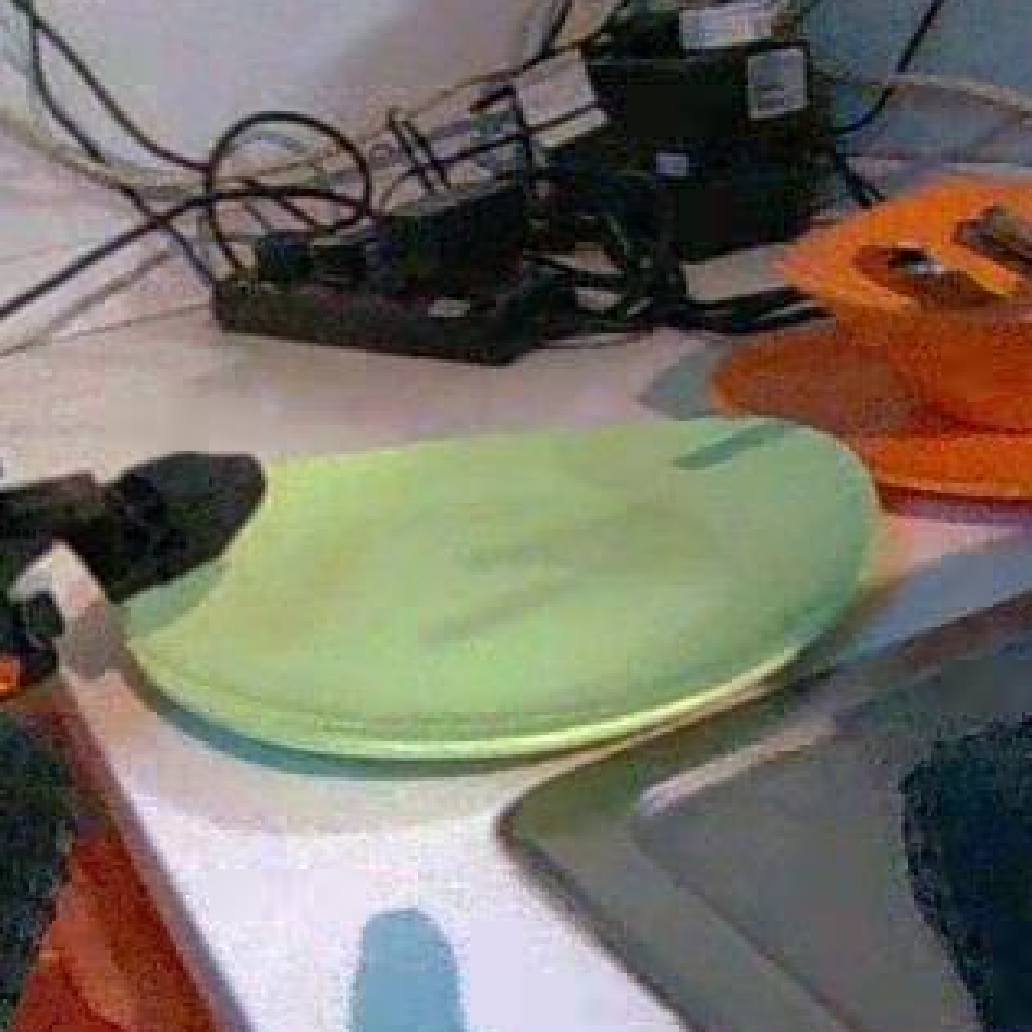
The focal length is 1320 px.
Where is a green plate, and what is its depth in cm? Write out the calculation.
Pixel: (537, 592)
Edge pixels: (127, 630), (863, 563)
Span in the image = √((863 - 127)² + (630 - 563)²) = 739 px
Physical span ≈ 20.9 cm
Distance = focal length × physical span / span in the image = 1320 × 20.9 / 739 = 37.3 cm
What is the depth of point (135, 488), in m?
0.325
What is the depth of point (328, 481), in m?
0.470
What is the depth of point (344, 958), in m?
0.260
